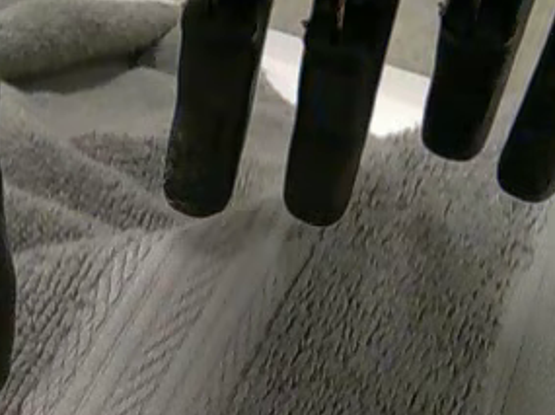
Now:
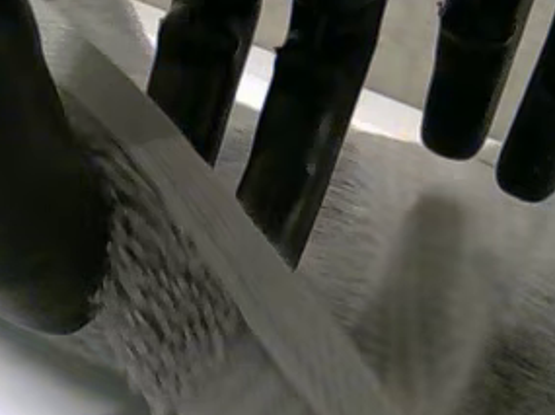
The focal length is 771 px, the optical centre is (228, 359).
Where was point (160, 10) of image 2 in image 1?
hidden
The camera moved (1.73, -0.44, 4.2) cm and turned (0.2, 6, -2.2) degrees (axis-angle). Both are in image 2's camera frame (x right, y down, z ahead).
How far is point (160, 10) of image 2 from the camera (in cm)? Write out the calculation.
In image 1: hidden, so can't triangulate
Depth ≈ 77.8 cm
